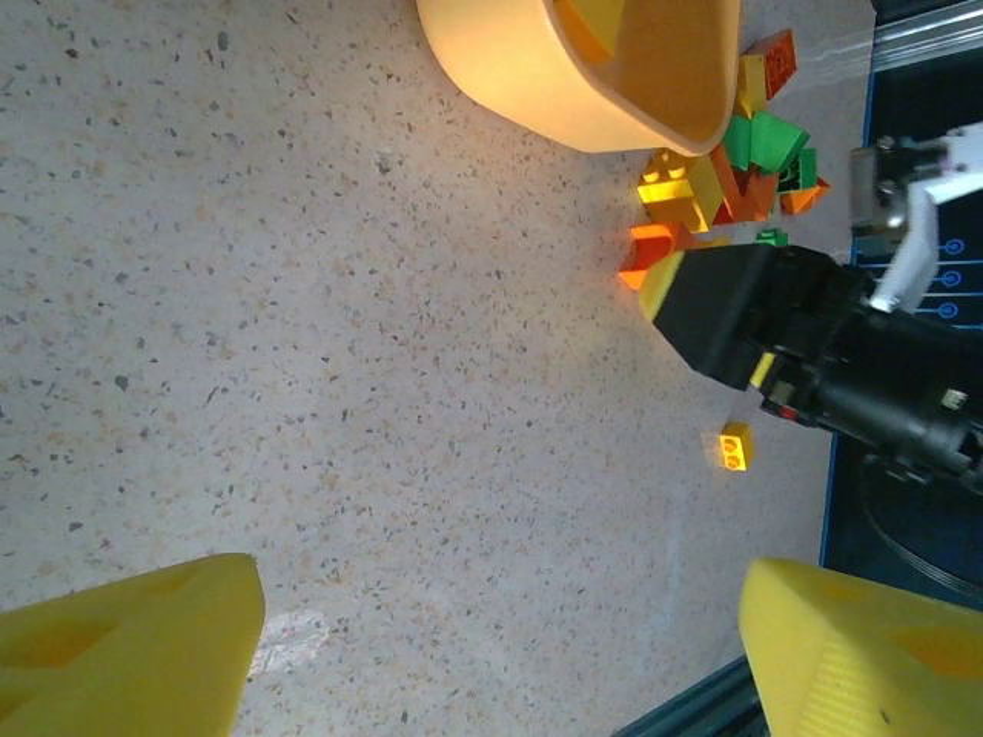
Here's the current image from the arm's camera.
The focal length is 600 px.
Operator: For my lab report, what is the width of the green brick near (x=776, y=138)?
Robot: 3.3 centimetres
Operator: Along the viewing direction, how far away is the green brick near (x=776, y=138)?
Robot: 37.8 centimetres
